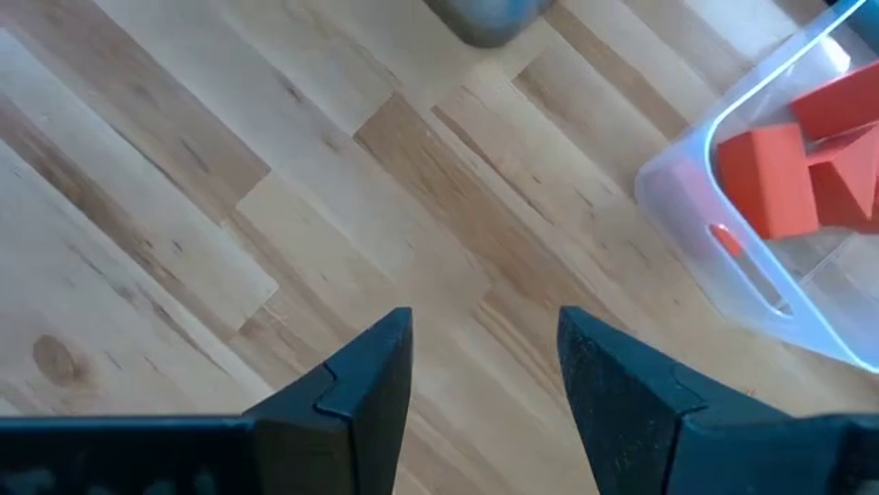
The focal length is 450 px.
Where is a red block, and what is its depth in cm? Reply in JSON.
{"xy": [838, 109], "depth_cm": 25.3}
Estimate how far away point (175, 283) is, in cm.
24.8
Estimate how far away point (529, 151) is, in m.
0.270
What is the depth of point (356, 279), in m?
0.257
